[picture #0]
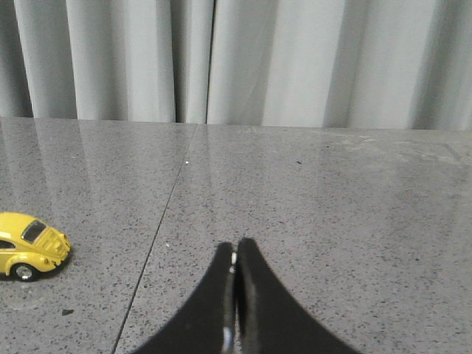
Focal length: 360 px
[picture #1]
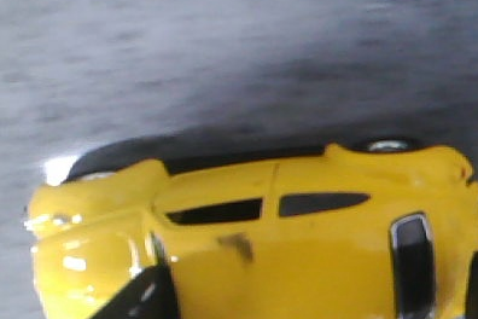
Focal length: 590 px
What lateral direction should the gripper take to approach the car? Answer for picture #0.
left
